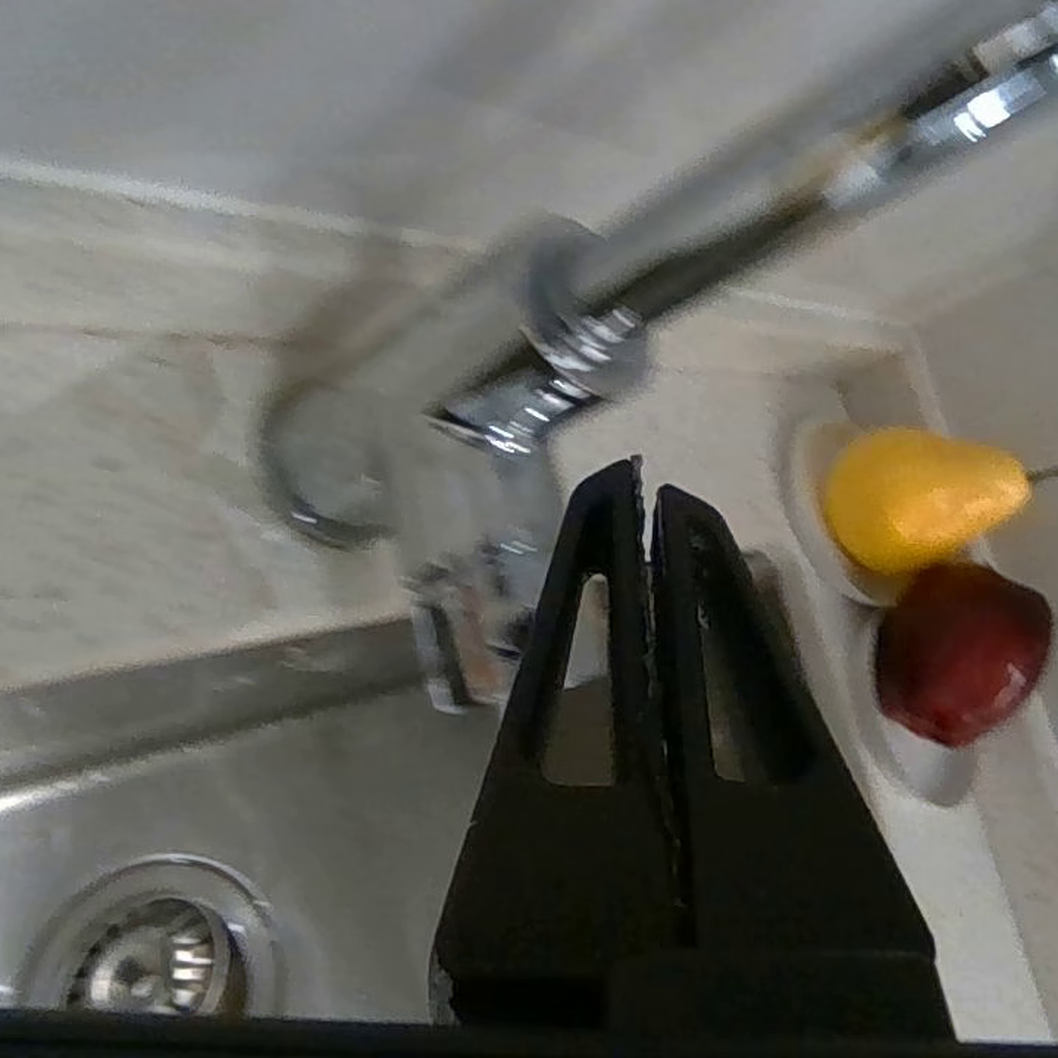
**Find the true width of the apple near (961, 651).
A) 3.6 cm B) 7.5 cm C) 15.9 cm**
B

**Please estimate how far the apple near (961, 651) lies from the pear near (919, 497).
A) 7.6 cm B) 5.3 cm**
A

